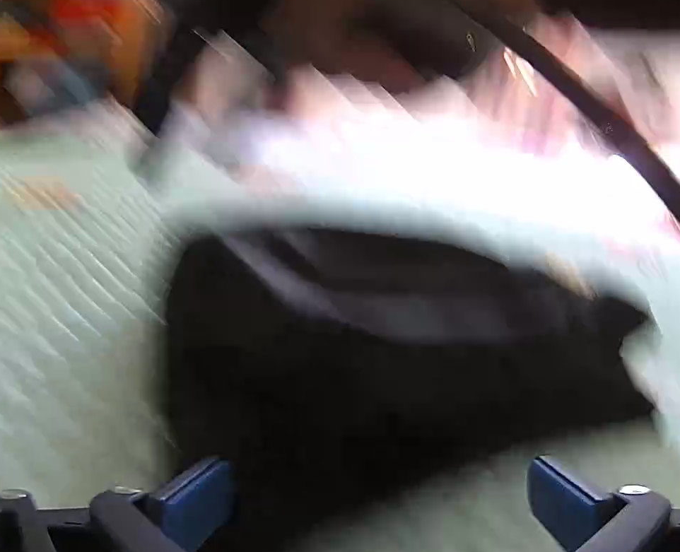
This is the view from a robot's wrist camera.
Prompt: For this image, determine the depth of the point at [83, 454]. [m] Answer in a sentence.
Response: It's about 0.200 meters away.

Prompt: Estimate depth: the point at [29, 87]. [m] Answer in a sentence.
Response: It's roughly 1.903 meters from the lens.

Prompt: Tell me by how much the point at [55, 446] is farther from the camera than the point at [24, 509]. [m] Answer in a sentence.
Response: The point at [55, 446] is 0.121 meters farther back.

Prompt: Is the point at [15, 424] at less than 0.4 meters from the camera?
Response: yes

